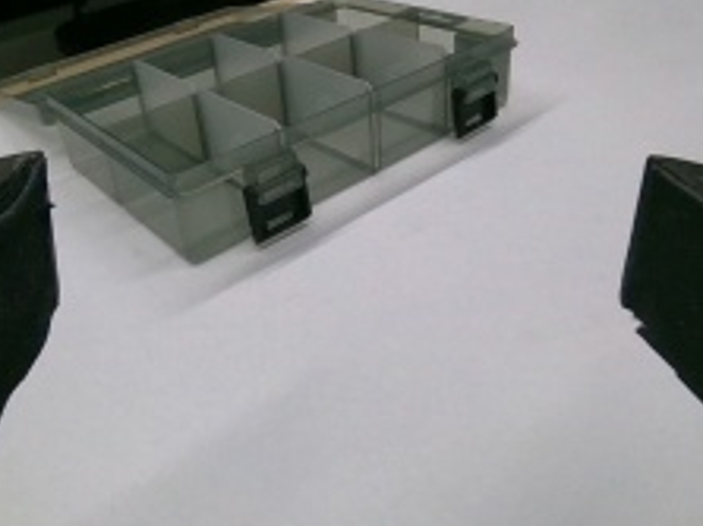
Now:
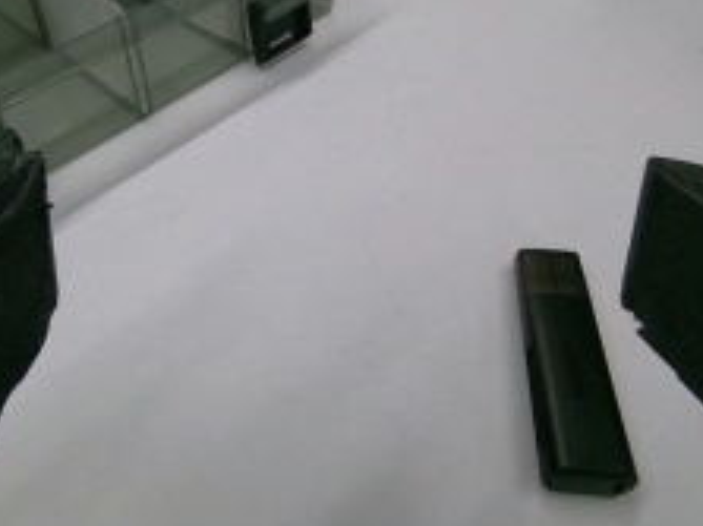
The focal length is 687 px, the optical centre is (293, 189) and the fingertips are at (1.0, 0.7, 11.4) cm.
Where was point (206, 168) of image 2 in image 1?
[430, 204]
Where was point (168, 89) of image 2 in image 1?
[389, 155]
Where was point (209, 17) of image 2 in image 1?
[412, 106]
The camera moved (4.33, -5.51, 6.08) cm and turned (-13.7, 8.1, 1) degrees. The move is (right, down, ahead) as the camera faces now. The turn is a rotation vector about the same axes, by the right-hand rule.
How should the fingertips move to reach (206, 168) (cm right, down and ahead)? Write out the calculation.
In image 1: (430, 204)
Lens distortion: small
With the camera's turn undone = (430, 204) rotated by (13.7, -8.1, -1) degrees = (332, 37)
Parallax in y = 37 - 168 = -131 px
Pixels from centre = 37 - 189 = -152 px
Depth = (focal length * move down - pixels from centre * move ahead) / parallax = (687 * (-5.51) - (-152) * 6.08) / (-131) = (-3785.37 - (-924.16)) / (-131) = -2861.21 / (-131) = 21.8 cm
Right of the camera = (x - centre x) * depth / focal length = (206 - 293) * 21.8 / 687 = -2.8 cm
Down from the camera = (y - centre y) * depth / focal length = (168 - 189) * 21.8 / 687 = -0.7 cm
Offset = (right, down, depth) - fingertips = (-2.8, -0.7, 21.8) - (1.0, 0.7, 11.4) = (-3.8, -1.4, 10.4) cm
Between the fingers? no
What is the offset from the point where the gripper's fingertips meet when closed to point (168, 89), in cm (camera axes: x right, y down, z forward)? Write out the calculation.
In image 1: (389, 155)
Lens distortion: small
With the camera's turn undone = (389, 155) rotated by (13.7, -8.1, -1) degrees = (291, -15)
Parallax in x = 291 - 168 = 123 px
Pixels from centre = 291 - 293 = -2 px
Depth = (focal length * move right - pixels from centre * move ahead) / parallax = (687 * 4.33 - (-2) * 6.08) / 123 = (2974.71 - (-12.16)) / 123 = 2986.87 / 123 = 24.3 cm
Right of the camera = (x - centre x) * depth / focal length = (168 - 293) * 24.3 / 687 = -4.4 cm
Down from the camera = (y - centre y) * depth / focal length = (89 - 189) * 24.3 / 687 = -3.5 cm
Offset = (right, down, depth) - fingertips = (-4.4, -3.5, 24.3) - (1.0, 0.7, 11.4) = (-5.4, -4.2, 12.9) cm
Between the fingers? no
